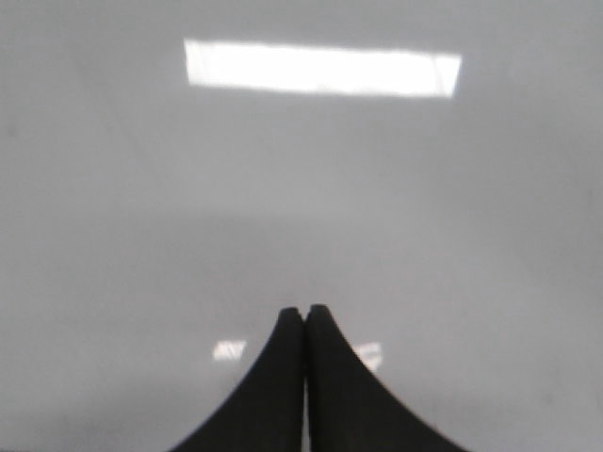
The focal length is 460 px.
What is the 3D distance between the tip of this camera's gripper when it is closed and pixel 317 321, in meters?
0.017

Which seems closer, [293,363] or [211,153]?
[293,363]

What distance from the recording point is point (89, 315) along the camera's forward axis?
16.8 cm

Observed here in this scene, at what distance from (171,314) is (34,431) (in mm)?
59

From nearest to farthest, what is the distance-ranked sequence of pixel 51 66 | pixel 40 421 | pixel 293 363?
pixel 293 363 < pixel 40 421 < pixel 51 66

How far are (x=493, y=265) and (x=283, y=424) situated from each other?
0.434 feet

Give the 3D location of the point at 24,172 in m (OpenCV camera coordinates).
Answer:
(-0.106, -0.016, 0.175)

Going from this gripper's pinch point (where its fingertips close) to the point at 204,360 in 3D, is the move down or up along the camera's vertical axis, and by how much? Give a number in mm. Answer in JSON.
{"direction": "down", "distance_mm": 20}

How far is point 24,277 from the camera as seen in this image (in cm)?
16.9

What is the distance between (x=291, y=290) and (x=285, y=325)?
0.071 m

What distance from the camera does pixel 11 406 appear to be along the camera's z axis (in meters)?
0.161

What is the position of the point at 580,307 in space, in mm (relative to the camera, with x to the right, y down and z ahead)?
(103, 34, 175)

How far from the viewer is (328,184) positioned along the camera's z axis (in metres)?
0.179

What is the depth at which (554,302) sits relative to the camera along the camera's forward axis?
0.174 meters

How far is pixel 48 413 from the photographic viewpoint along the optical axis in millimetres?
161

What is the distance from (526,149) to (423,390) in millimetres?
101

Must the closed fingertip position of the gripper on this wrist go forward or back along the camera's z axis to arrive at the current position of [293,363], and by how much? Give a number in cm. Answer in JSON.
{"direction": "back", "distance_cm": 3.1}

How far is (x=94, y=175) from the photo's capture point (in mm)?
176

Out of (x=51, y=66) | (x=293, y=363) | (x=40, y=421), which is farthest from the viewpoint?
(x=51, y=66)

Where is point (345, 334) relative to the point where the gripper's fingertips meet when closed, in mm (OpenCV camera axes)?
(14, 12, 53)

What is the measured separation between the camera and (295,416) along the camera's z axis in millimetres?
69

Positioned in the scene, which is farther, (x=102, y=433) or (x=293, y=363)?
(x=102, y=433)

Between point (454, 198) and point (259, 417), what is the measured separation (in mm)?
133

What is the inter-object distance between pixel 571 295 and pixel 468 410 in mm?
58

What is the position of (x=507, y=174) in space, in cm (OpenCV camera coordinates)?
(7.9, -1.6, 18.2)

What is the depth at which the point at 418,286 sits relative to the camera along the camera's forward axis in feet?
0.570
